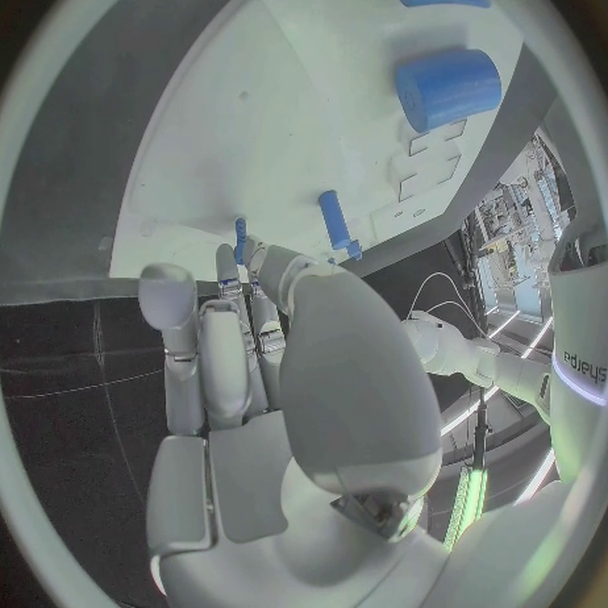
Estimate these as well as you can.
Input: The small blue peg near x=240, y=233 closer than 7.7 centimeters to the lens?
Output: No
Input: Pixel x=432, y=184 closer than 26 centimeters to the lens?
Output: Yes
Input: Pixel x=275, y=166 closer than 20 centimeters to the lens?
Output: Yes
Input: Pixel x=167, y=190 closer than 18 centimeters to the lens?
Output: Yes
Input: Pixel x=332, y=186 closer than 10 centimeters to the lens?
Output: No
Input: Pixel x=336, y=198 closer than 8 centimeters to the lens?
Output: No
